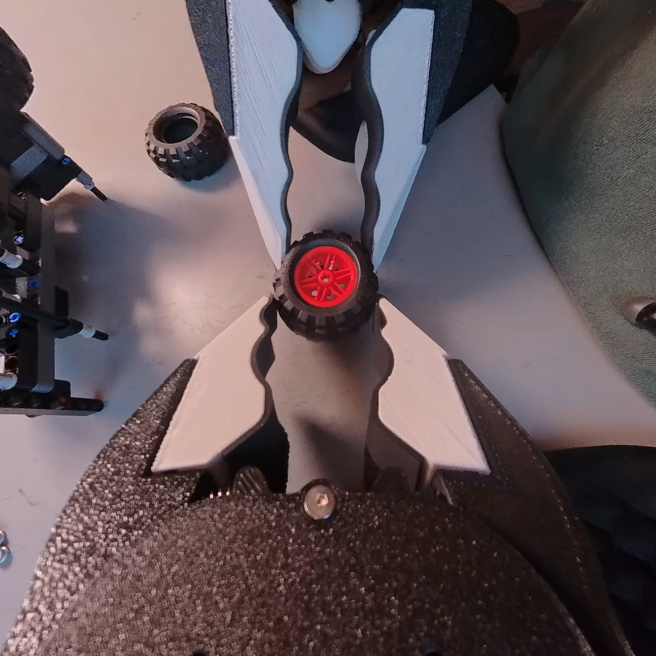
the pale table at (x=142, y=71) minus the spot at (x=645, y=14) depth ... 13.6 cm.
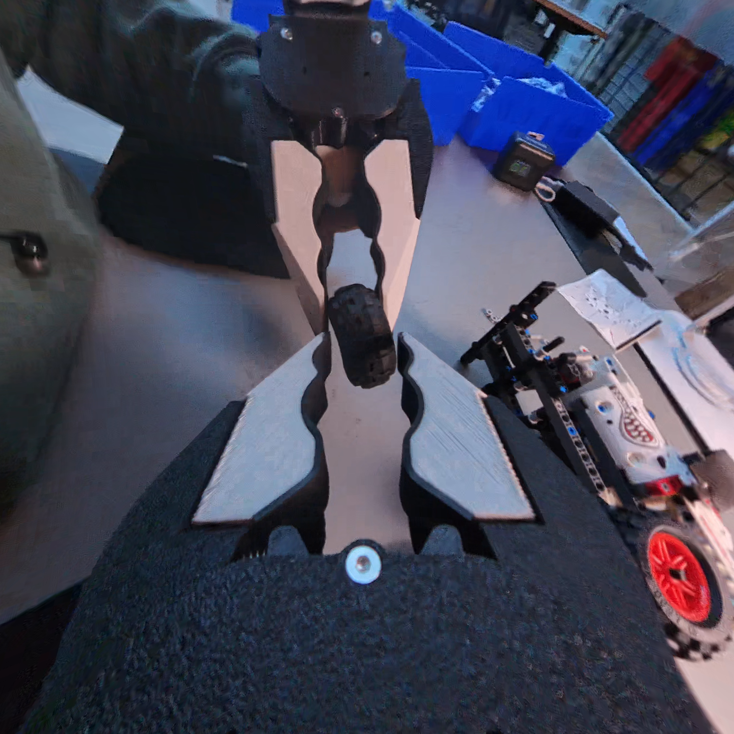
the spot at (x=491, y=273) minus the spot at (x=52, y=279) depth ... 20.0 cm.
